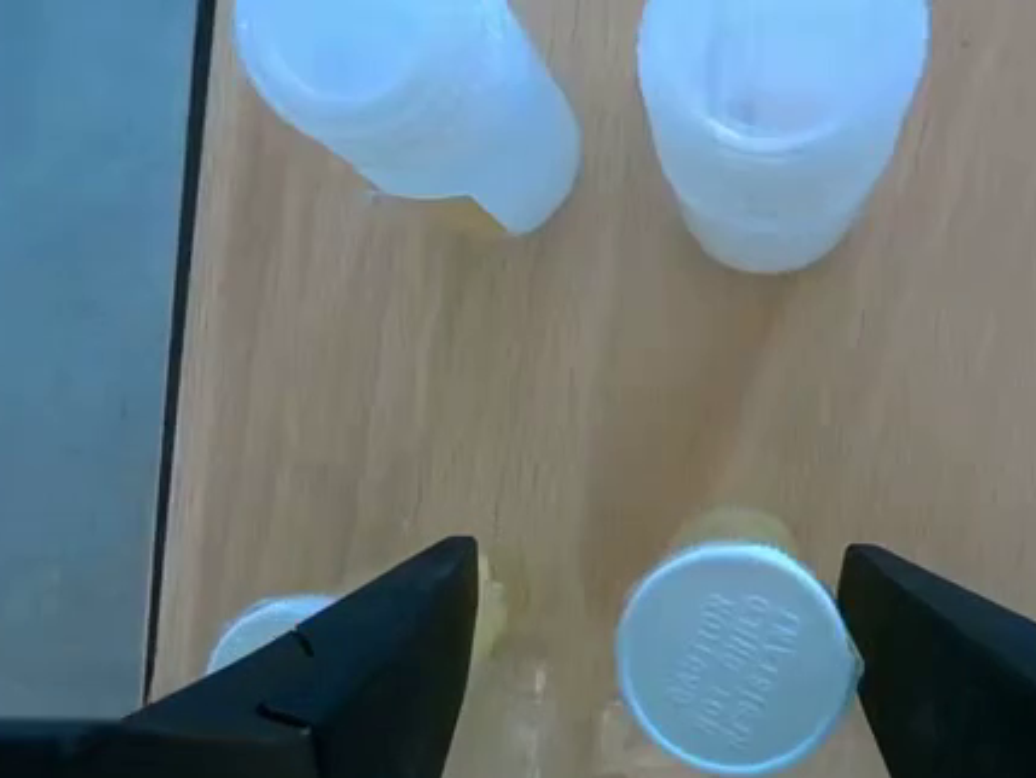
Teleop here, how wide is the white cap @ [730, 658] so I can set the jaws?
[A] 3 cm
[B] 5 cm
A
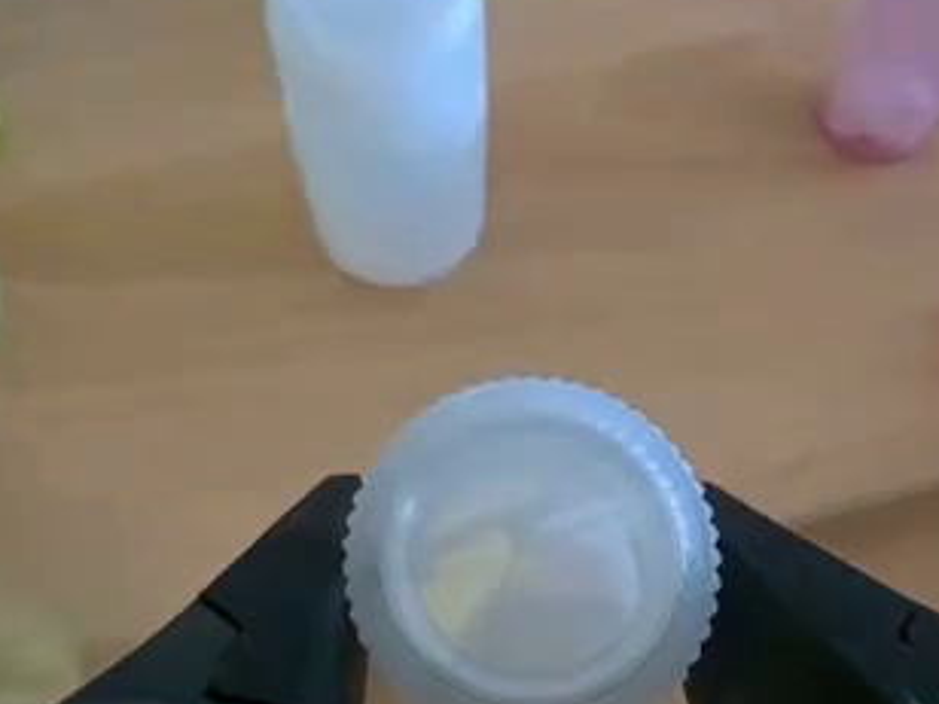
Teleop here, how wide is the white bottle @ [525, 568] so I can set the jaws?
[A] 25 cm
[B] 13 cm
[C] 7 cm
[D] 3 cm
D
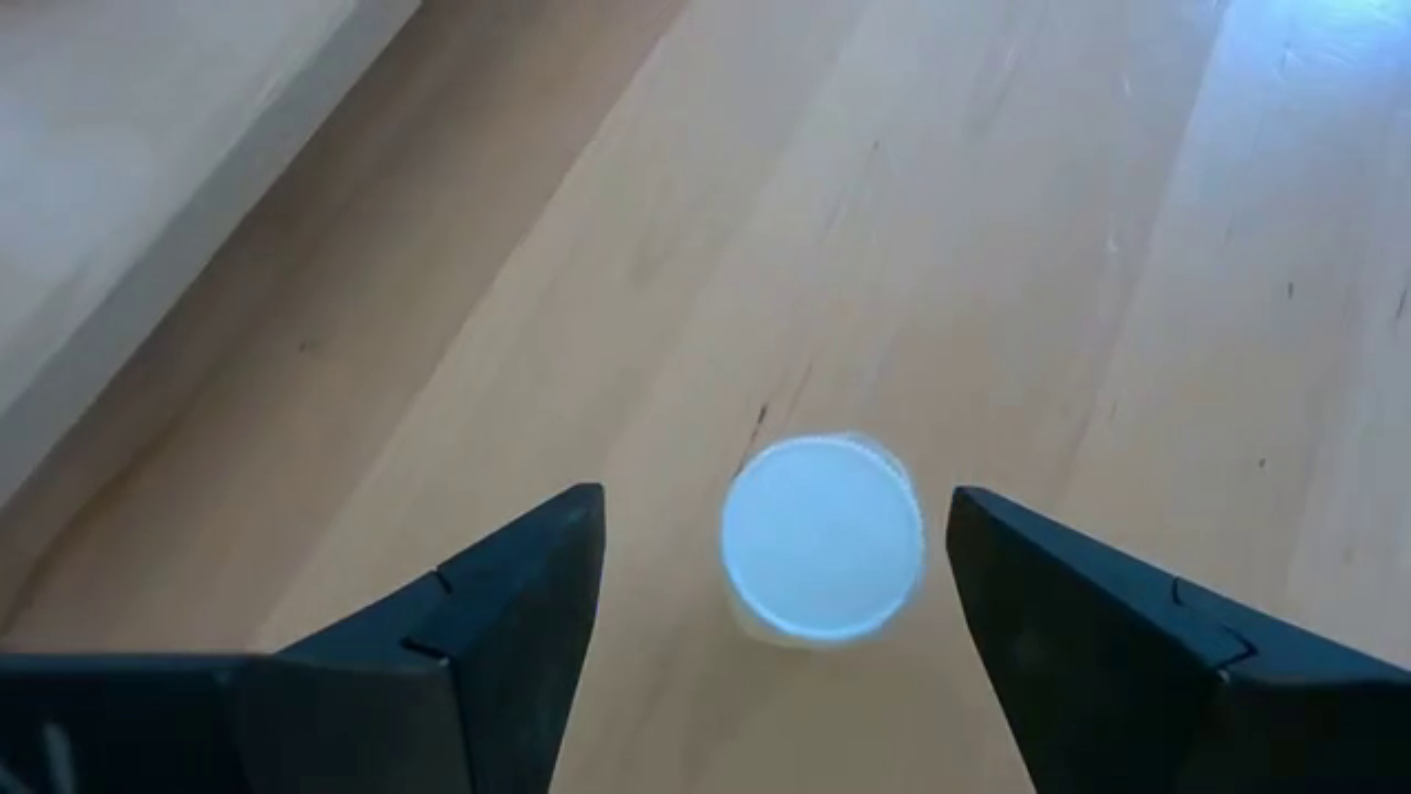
Teleop here, how wide is the white-capped bottle @ [821, 541] so I can set the jaws?
[A] 11 cm
[B] 5 cm
[C] 22 cm
[D] 3 cm
D
